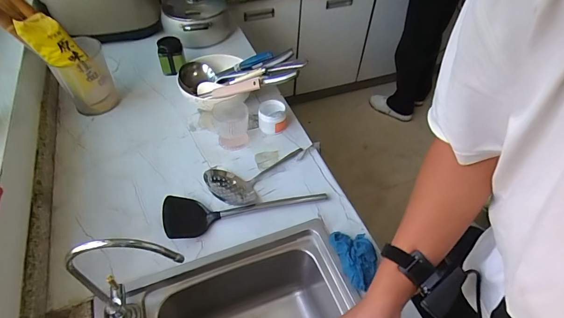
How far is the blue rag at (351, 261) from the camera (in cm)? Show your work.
Opposite edges: (336, 231), (365, 292)
True size parallel to the image plane ≈ 12.3 cm
Size in the image = √((365 - 336)² + (292 - 231)²) = 68 px
Focal length ≈ 340 px
Depth = focal length · true size / size in the image = 340 · 12.3 / 68 = 61.5 cm
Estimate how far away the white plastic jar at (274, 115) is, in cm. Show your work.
Opposite edges: (272, 99), (272, 134)
True size parallel to the image plane ≈ 8.9 cm
Size in the image = 134 - 99 = 35 px
Depth = focal length · true size / size in the image = 340 · 8.9 / 35 = 86.5 cm
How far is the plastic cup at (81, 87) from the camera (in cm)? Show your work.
Opposite edges: (73, 38), (118, 104)
True size parallel to the image plane ≈ 20.8 cm
Size in the image = √((118 - 73)² + (104 - 38)²) = 80 px
Depth = focal length · true size / size in the image = 340 · 20.8 / 80 = 88.4 cm
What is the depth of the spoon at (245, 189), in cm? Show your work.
Opposite edges: (203, 173), (302, 151)
True size parallel to the image plane ≈ 22.6 cm
Size in the image = √((302 - 203)² + (173 - 151)²) = 101 px
Depth = focal length · true size / size in the image = 340 · 22.6 / 101 = 76.1 cm
